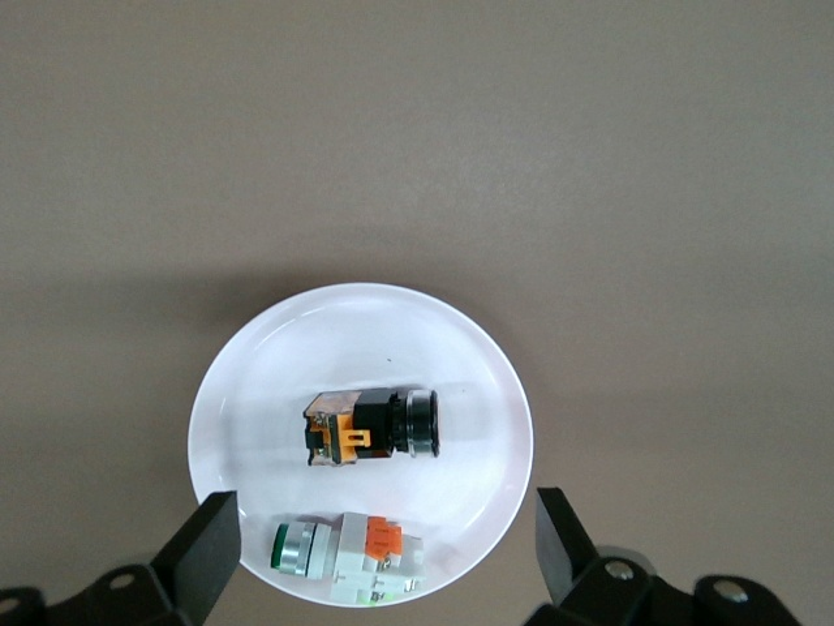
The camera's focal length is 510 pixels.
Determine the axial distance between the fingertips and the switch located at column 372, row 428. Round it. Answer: 8 cm
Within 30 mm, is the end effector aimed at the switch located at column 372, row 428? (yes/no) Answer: Yes
